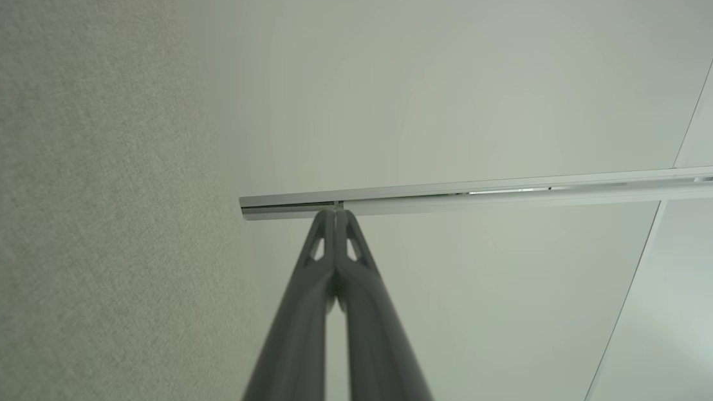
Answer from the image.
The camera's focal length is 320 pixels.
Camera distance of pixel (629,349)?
946 millimetres.
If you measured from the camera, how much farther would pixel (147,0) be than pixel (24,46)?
106 millimetres.
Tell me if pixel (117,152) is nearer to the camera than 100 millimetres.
No.
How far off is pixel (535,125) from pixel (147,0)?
715 millimetres.
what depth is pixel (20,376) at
128 millimetres.
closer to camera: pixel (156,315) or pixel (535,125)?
Pixel (156,315).
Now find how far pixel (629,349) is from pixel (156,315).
1260 millimetres.
